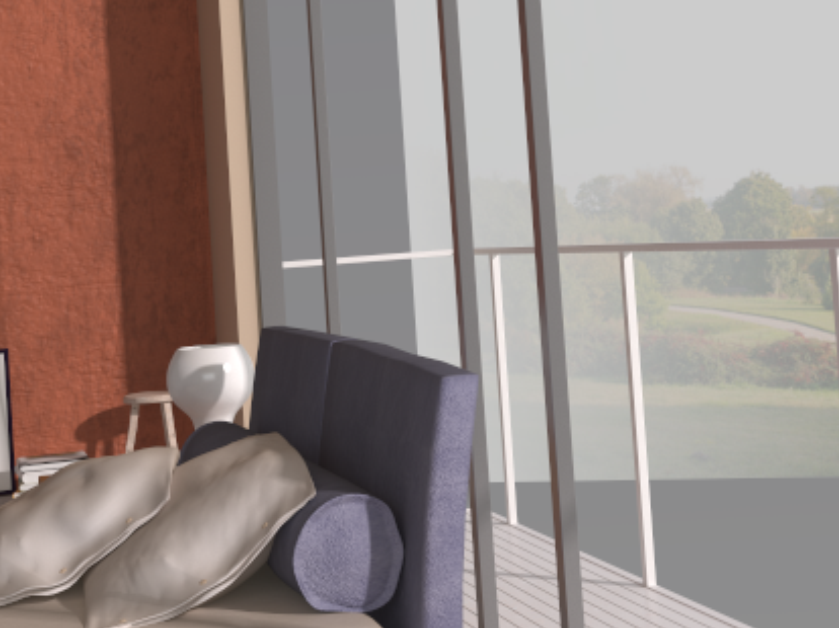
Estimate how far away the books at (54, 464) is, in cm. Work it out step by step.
Endpoints: (15, 468), (88, 457)
Real size: about 27.3 cm
Size in pixels = sqrt((88 - 15)^2 + (468 - 457)^2) = 74 px
Focal length: about 1800 px
Depth = focal length * real size / size in pixels = 1800 * 27.3 / 74 = 664.1 cm
